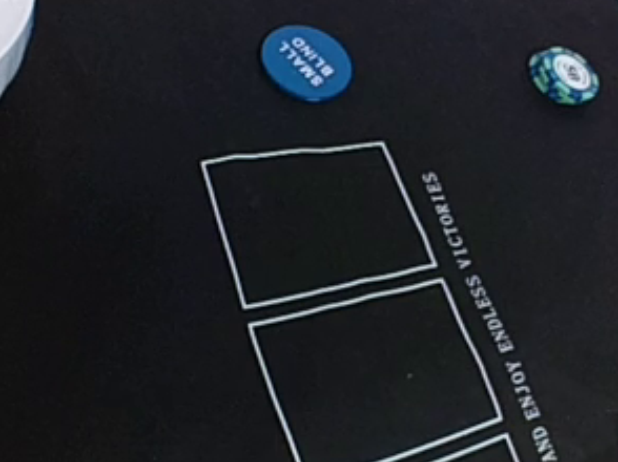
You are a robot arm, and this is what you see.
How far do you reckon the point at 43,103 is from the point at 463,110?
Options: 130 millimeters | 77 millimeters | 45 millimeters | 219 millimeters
219 millimeters
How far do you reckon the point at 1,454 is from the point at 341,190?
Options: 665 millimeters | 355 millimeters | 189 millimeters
189 millimeters
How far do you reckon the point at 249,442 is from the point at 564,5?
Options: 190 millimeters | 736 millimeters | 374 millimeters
374 millimeters
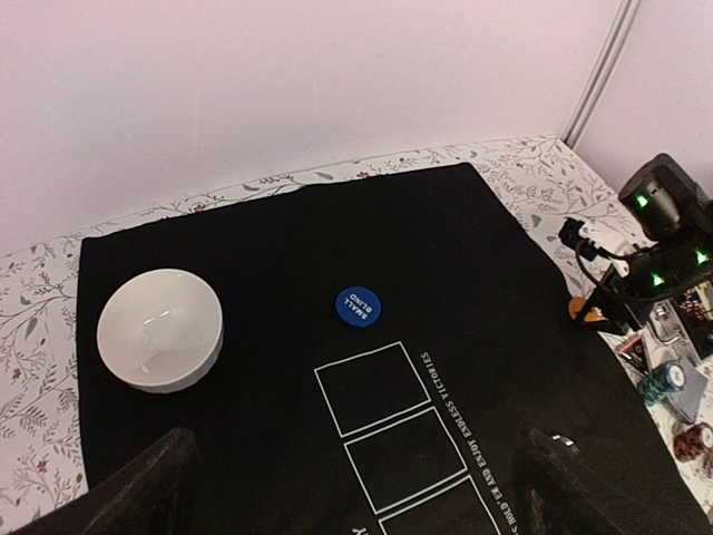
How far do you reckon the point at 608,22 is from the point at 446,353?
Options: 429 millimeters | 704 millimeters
704 millimeters
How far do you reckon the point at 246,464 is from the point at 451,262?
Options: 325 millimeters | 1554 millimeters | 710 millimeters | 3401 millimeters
325 millimeters
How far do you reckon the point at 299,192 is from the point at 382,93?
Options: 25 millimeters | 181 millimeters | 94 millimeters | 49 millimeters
181 millimeters
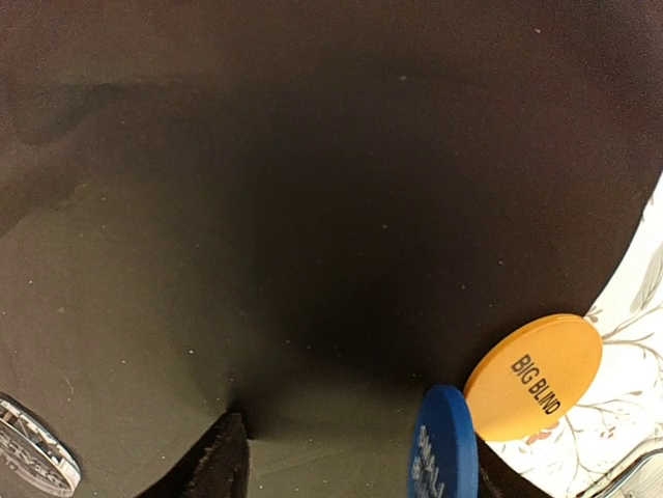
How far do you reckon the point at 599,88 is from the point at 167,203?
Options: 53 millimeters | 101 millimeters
101 millimeters
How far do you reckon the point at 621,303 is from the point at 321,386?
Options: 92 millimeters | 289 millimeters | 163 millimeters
92 millimeters
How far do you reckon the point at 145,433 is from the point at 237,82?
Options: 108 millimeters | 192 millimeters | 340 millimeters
108 millimeters
